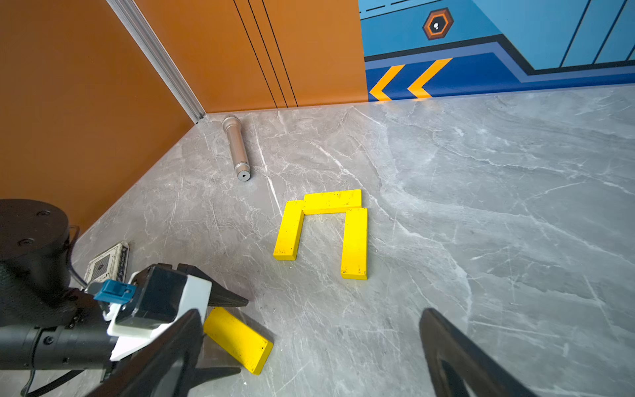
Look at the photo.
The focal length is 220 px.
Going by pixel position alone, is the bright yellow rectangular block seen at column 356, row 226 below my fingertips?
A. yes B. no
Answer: B
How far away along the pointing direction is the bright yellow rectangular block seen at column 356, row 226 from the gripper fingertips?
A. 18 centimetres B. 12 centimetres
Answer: A
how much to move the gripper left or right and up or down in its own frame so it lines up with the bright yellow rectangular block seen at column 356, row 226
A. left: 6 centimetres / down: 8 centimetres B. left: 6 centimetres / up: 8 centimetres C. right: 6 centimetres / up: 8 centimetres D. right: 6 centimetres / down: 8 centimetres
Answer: D
